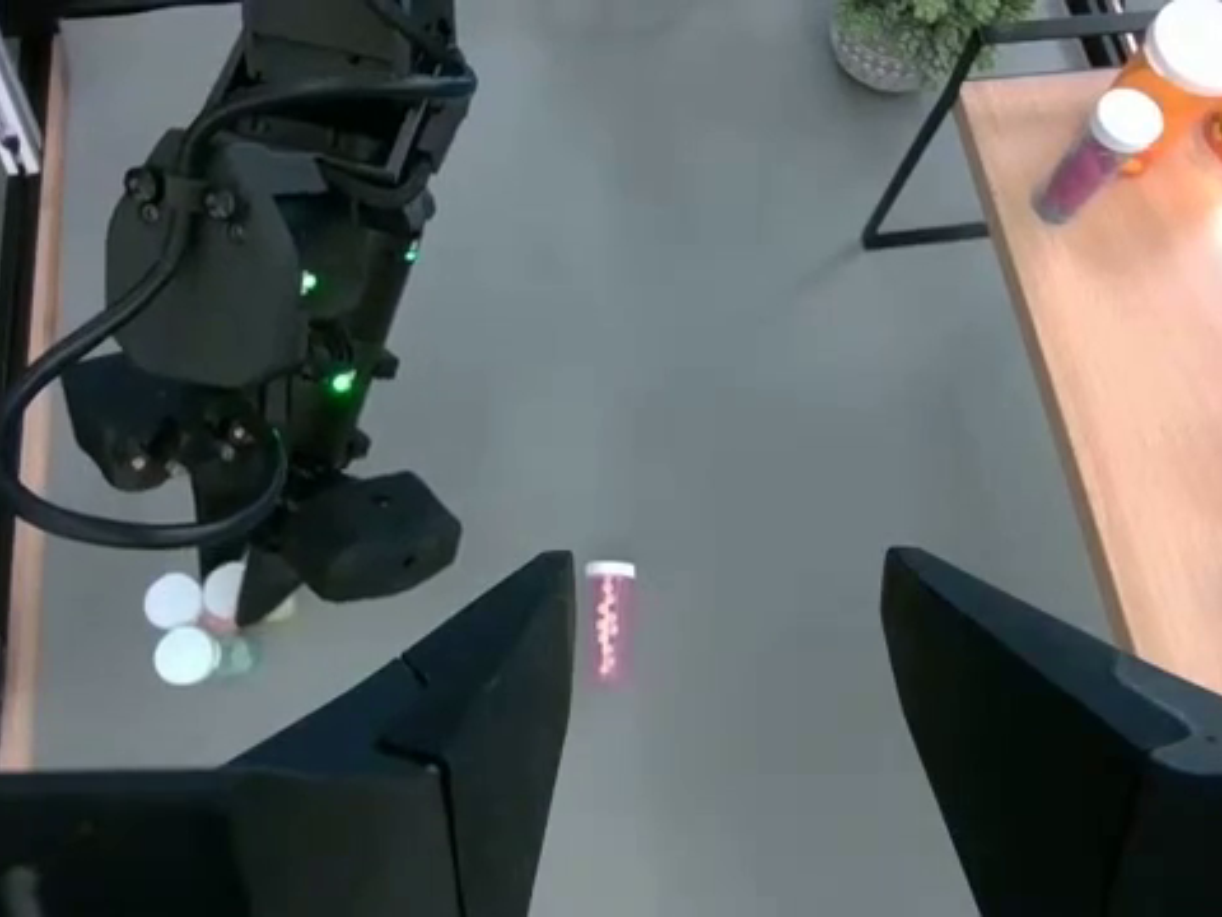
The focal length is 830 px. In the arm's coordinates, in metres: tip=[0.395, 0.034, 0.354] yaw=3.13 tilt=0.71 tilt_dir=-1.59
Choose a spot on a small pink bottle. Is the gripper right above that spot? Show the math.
Small pink bottle: pixel (612, 620)
Spot straight below the gripper: (682, 718)
Error right in the picture ~ -0.039 m
Error up in the picture ~ 0.052 m
Picture right, in the arm's axes = (cos(yaw), sin(yaw)) = (cos(3.13), sin(3.13)) = (-1.000, 0.012)
Picture up, in the arm's axes = (-sin(yaw), cos(yaw)) = (-0.012, -1.000)
Move = error right * picture right + error up * picture up = -0.039 * (-1.000, 0.012) + 0.052 * (-0.012, -1.000) = (0.038, -0.052) m
New position = tip + move = (0.395, 0.034) + (0.038, -0.052) = (0.433, -0.018) m
Length of the move = sqrt(0.038**2 + (-0.052)**2) = 0.064 m
Lined up (within 0.02 m)? 0.064 >= 0.02, so no
